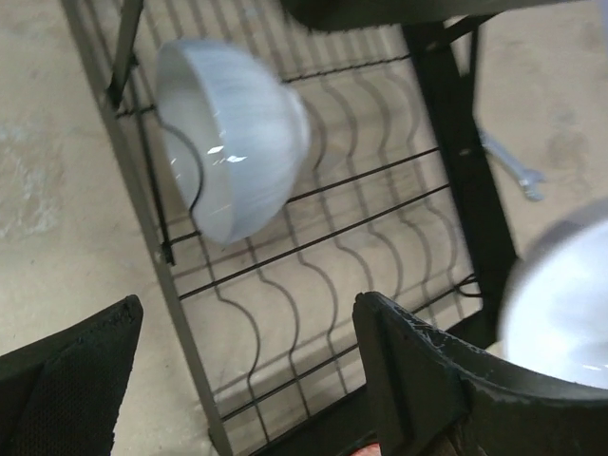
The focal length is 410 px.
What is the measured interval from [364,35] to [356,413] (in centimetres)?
33.6

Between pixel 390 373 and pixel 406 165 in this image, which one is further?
pixel 406 165

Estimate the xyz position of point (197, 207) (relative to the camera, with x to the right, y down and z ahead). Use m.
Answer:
(-0.076, -0.014, 0.284)

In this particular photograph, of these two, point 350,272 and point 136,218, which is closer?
point 136,218

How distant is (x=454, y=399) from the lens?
81mm

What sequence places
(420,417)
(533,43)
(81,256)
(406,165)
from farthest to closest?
(533,43)
(406,165)
(81,256)
(420,417)

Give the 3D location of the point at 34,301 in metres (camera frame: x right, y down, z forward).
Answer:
(-0.171, 0.047, 0.245)

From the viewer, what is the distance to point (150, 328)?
10.92 inches

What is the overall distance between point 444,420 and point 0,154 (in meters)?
0.28

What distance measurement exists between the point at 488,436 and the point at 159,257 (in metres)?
0.25

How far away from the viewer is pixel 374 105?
15.40 inches

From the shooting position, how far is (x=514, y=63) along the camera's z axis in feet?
1.64

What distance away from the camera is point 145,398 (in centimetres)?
27.2

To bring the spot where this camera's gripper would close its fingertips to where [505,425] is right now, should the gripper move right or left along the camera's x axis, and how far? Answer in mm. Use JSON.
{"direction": "right", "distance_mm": 49}

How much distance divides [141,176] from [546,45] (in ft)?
1.73

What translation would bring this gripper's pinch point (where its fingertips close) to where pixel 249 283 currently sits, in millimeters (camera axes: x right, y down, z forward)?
(-25, 17, 169)

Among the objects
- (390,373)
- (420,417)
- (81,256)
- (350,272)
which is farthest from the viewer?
(350,272)

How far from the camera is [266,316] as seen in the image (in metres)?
0.32

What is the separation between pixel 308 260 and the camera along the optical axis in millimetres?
342

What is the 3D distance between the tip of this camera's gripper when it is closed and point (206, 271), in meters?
0.16

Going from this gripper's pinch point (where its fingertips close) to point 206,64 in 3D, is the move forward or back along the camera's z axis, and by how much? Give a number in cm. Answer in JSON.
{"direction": "forward", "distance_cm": 4.1}

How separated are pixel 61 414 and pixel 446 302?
37.3cm

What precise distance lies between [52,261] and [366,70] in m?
0.31

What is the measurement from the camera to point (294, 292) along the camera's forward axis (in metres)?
0.33

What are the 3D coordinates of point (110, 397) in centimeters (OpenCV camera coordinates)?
(-5.7, 5.0, 11.4)

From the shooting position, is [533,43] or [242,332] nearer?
[242,332]

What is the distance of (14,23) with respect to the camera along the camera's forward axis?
0.830 feet
